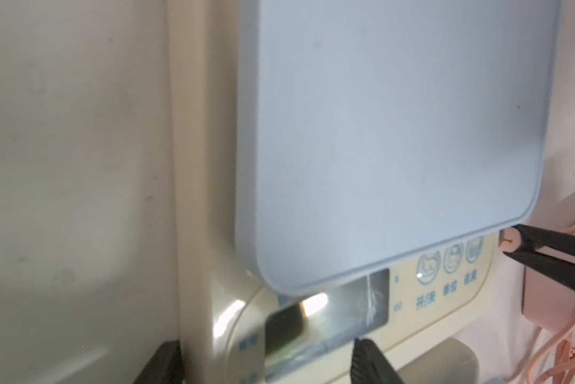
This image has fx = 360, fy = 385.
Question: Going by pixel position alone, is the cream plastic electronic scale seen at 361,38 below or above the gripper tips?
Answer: above

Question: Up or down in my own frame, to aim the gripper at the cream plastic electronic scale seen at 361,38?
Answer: up

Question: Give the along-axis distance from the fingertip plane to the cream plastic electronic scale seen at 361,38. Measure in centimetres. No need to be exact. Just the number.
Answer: 2

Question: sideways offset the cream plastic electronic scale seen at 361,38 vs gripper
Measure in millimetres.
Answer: 20 to the right

